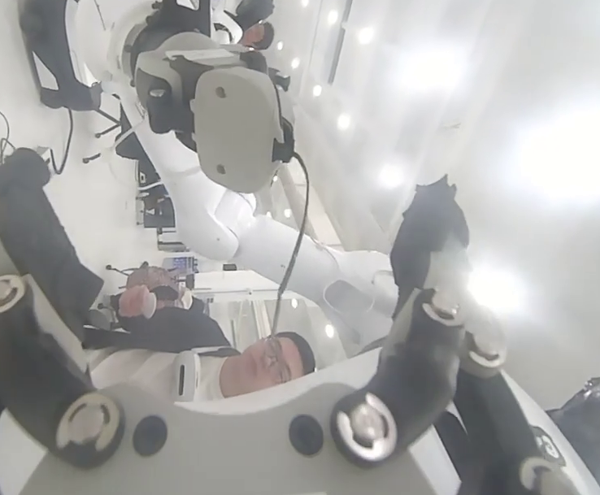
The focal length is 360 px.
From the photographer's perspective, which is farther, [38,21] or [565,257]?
[565,257]

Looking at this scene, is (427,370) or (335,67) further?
(335,67)

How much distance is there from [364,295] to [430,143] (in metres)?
4.42

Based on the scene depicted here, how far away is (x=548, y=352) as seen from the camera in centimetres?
409.5

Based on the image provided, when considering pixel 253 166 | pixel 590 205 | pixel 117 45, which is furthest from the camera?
pixel 590 205

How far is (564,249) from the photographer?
378.9 centimetres

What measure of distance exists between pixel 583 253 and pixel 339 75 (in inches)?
147.87

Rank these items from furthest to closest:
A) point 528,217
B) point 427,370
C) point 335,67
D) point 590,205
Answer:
point 335,67
point 528,217
point 590,205
point 427,370

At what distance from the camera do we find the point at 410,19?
4.33 meters

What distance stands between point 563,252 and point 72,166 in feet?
13.97

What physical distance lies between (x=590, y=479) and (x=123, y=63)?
544 mm

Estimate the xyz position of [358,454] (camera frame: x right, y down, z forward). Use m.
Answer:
(0.007, 0.029, 0.063)

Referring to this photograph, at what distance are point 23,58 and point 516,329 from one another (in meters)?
4.81

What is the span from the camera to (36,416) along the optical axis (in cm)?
6.3

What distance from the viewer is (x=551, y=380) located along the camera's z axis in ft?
13.53

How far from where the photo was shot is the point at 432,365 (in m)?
0.08

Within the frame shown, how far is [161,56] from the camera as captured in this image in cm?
18.3

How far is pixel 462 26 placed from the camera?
153.95 inches

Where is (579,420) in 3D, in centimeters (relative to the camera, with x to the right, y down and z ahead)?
(32.1, 19.2, 54.9)

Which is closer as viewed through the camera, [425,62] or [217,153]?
[217,153]

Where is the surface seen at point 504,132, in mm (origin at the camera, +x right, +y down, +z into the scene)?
(2018, -1222, 3918)

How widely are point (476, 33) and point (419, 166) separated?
1.56 metres

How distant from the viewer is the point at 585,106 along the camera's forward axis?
132.76 inches
